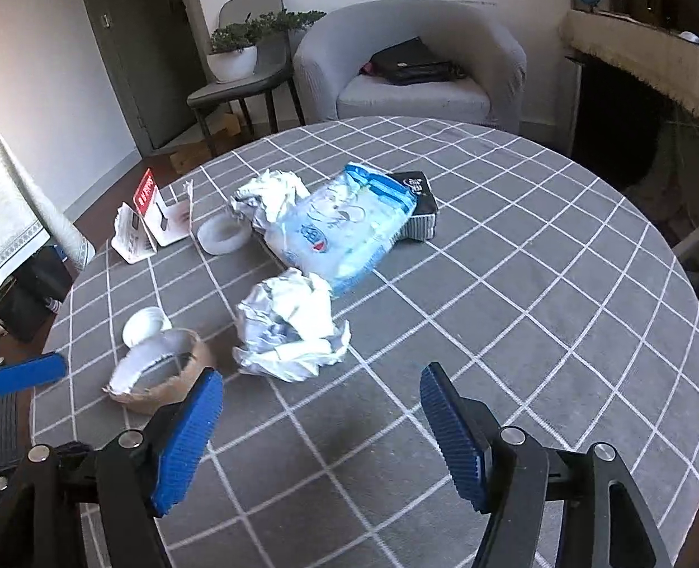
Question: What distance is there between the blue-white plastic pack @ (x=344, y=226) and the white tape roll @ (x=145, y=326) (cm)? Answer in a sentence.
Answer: That's roughly 13.5 centimetres.

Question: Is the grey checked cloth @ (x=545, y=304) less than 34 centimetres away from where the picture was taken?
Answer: Yes

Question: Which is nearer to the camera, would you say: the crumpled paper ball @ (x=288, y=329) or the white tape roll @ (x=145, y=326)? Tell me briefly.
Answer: Looks like the crumpled paper ball.

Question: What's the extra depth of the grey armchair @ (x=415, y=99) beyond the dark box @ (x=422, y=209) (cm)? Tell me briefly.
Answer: Estimated 70.5 centimetres.

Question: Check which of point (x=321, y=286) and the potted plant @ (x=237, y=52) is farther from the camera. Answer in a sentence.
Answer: The potted plant @ (x=237, y=52) is more distant.

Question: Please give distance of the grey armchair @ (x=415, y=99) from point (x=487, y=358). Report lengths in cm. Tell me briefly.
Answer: Looks like 95.9 centimetres.

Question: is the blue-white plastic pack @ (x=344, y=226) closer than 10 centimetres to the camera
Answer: No

